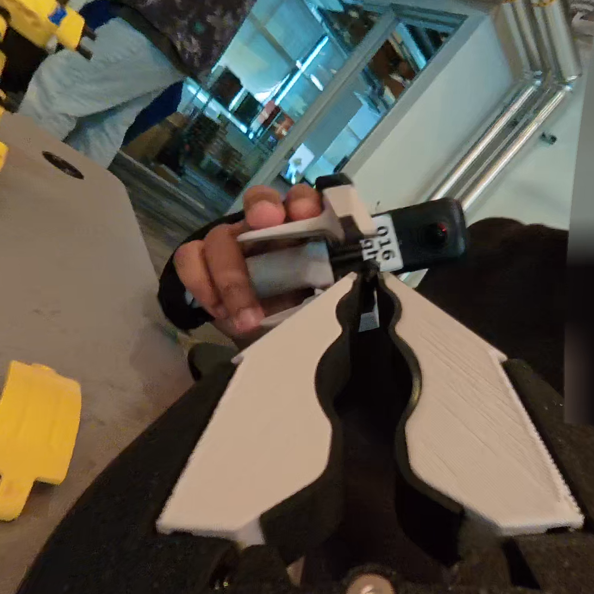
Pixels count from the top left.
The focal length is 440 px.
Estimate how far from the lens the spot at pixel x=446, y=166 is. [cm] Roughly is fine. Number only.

321

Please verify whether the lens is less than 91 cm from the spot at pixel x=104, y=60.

no

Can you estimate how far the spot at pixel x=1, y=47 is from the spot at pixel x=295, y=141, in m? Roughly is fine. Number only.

3.88

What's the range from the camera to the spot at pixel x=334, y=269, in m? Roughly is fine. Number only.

0.24

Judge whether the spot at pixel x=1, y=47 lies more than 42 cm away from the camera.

no

